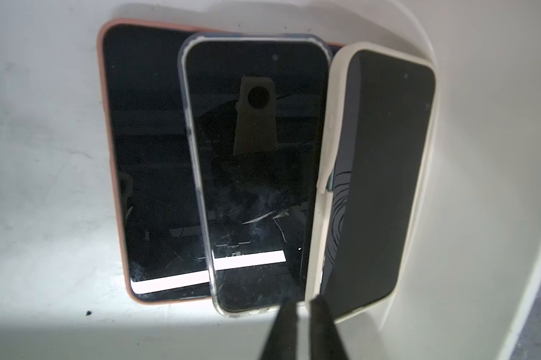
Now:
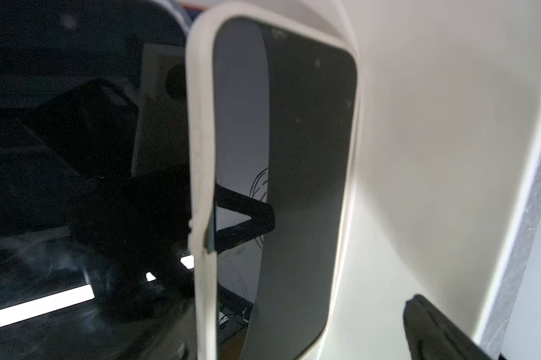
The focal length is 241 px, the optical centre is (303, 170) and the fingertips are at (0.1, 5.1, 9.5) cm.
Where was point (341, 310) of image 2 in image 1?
[409, 276]
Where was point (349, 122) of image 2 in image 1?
[428, 115]
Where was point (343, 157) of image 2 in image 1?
[423, 136]
